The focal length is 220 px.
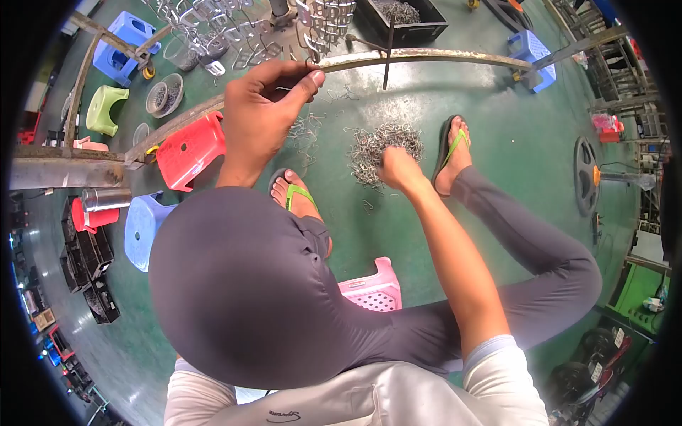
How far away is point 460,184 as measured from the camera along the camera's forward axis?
52.5 cm

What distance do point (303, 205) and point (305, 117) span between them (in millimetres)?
258

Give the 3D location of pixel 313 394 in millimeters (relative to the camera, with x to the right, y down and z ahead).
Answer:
(-40, 239, 207)

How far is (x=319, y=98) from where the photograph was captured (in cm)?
57.6

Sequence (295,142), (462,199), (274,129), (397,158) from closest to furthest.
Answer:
1. (274,129)
2. (397,158)
3. (462,199)
4. (295,142)

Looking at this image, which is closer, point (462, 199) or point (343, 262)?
point (462, 199)

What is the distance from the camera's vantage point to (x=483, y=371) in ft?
0.54

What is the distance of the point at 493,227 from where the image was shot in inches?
16.94

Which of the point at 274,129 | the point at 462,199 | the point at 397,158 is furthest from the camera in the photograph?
the point at 462,199

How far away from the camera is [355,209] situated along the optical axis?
24.58 inches

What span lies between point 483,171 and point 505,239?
0.35 metres

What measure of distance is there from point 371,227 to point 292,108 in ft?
1.60

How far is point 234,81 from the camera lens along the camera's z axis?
0.516 ft

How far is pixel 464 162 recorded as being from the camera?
53.6 cm

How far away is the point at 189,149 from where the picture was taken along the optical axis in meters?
0.48

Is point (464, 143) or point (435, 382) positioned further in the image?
point (464, 143)

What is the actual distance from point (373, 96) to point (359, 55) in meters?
0.18

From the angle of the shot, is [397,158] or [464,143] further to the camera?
[464,143]

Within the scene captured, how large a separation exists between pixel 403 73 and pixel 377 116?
0.19 m

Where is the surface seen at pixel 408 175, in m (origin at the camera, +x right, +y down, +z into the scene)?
(0.116, -0.065, 0.386)

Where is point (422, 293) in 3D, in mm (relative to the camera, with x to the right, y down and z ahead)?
(274, 291, 696)

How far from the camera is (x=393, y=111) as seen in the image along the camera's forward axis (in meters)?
0.60

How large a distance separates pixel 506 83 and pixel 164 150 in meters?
1.28
